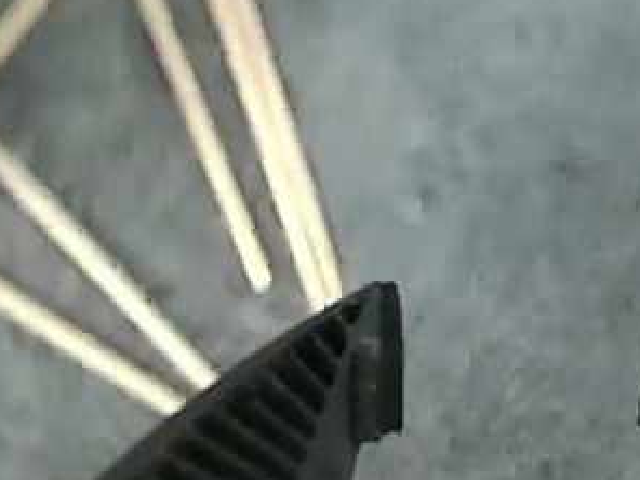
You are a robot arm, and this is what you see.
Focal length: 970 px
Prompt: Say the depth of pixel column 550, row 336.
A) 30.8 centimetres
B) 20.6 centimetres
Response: A

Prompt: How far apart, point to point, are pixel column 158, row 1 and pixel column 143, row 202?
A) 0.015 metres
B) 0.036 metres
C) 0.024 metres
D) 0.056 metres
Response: D

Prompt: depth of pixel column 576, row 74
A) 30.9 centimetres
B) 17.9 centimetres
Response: A

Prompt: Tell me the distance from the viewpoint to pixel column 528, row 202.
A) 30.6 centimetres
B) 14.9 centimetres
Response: A

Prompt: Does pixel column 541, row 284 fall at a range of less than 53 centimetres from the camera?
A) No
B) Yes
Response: B

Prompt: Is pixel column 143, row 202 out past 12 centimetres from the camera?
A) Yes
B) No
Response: A

